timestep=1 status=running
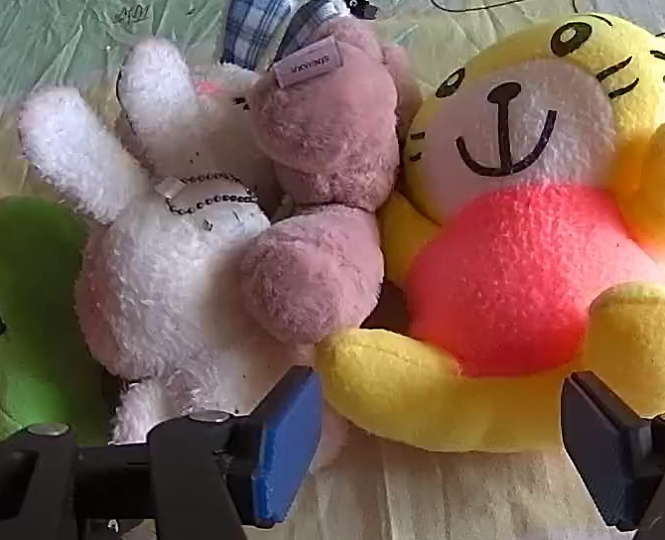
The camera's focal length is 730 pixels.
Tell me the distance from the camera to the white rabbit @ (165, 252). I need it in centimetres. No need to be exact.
24cm.

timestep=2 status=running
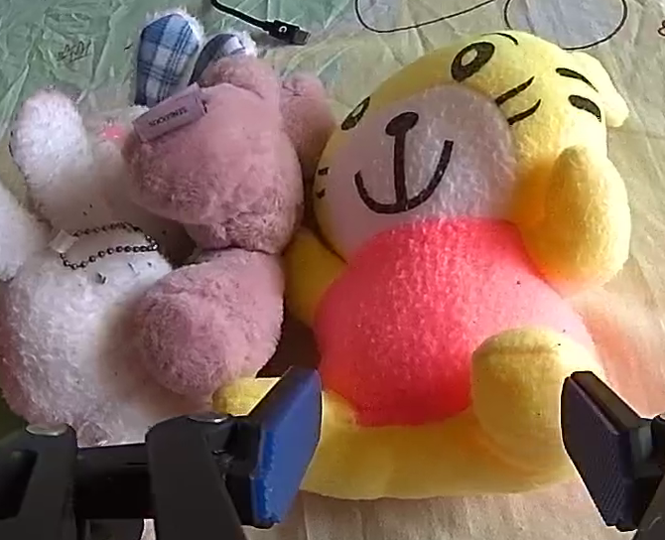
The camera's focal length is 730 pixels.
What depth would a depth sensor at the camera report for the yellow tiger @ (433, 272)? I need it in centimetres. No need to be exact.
23cm.

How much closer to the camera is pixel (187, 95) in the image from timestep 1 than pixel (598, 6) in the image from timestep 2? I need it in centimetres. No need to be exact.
11cm.

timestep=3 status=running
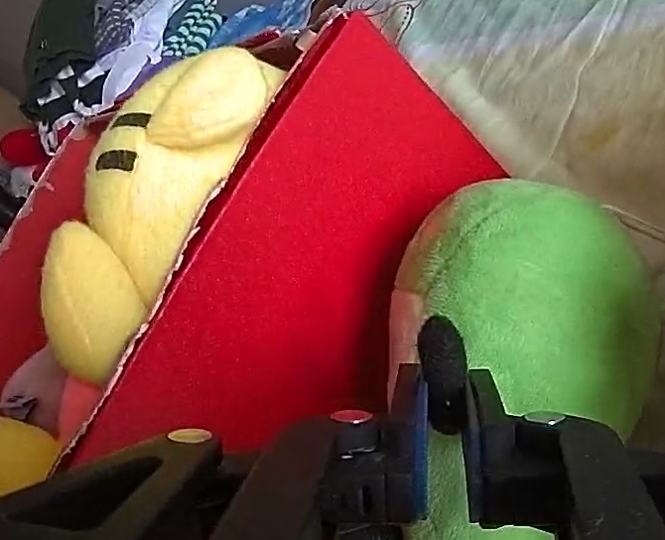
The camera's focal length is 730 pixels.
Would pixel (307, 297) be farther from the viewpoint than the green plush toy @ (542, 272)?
Yes.

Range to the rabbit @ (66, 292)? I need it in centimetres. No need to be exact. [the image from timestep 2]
23cm.

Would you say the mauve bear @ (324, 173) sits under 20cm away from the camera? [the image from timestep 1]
No.

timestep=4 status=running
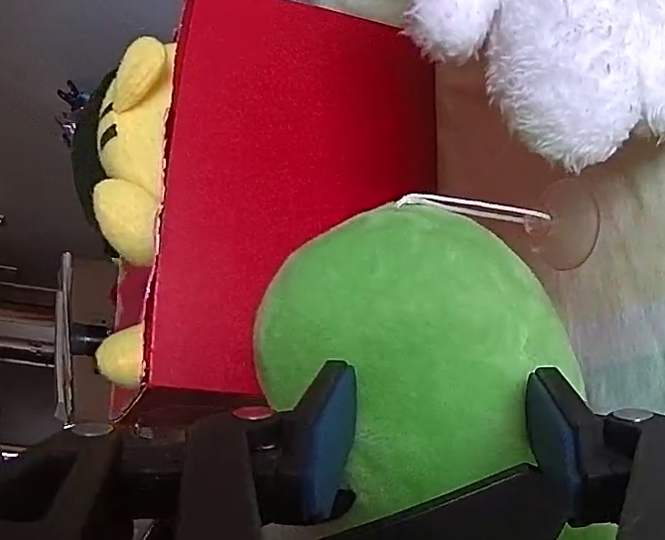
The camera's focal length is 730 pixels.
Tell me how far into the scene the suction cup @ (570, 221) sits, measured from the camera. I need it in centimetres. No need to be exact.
25cm.

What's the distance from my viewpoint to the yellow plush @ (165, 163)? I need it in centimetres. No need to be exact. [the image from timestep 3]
20cm.

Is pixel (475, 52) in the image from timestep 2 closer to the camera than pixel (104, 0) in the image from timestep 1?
Yes.

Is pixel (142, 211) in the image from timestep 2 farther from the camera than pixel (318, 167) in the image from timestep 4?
No.

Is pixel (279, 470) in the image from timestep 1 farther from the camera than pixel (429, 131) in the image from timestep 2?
No.

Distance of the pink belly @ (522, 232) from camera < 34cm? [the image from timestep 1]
Yes.

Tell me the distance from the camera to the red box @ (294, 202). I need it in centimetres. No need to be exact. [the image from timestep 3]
21cm.

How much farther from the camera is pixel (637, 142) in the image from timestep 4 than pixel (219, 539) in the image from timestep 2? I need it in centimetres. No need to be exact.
15cm.

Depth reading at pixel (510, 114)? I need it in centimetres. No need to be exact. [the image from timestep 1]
25cm.

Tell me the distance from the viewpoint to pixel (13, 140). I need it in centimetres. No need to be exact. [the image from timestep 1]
46cm.

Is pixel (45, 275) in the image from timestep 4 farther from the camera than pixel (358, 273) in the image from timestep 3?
Yes.

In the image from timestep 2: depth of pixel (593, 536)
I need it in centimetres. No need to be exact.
24cm.

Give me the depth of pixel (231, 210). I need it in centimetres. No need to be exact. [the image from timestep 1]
25cm.

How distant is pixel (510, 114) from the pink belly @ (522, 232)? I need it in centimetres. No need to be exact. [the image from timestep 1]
5cm.

